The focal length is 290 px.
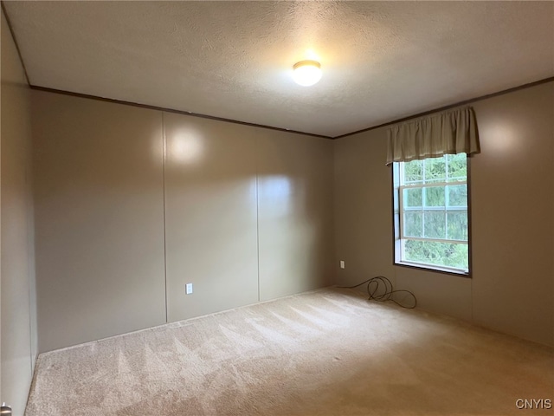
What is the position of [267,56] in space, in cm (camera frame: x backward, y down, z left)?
(-224, -115, 7)

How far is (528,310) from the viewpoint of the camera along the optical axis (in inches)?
111

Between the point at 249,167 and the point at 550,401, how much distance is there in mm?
3490

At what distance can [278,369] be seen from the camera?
2.38 metres

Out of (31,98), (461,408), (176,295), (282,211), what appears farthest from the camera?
(282,211)

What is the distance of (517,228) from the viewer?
2912 millimetres

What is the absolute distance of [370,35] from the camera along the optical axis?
1974 millimetres

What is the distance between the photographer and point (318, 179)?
186 inches

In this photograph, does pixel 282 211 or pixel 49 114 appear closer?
pixel 49 114

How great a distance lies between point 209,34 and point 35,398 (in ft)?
9.08

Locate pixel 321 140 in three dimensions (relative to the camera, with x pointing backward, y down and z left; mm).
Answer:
(-4777, -1086, -722)

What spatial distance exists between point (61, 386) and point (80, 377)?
13 centimetres

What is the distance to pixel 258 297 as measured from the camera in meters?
4.04

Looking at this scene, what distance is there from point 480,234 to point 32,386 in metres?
4.26

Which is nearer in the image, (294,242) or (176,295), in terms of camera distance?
(176,295)

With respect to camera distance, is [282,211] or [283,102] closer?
[283,102]

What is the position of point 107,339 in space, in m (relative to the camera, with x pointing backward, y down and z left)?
(-2.97, 1.32, 1.70)

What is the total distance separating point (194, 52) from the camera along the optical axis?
2170mm

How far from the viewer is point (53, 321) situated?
2734 millimetres

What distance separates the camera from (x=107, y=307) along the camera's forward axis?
3.00 meters

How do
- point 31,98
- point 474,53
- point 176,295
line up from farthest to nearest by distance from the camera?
point 176,295 → point 31,98 → point 474,53

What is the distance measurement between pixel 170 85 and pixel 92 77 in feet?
2.09

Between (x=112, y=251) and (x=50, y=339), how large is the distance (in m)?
0.92
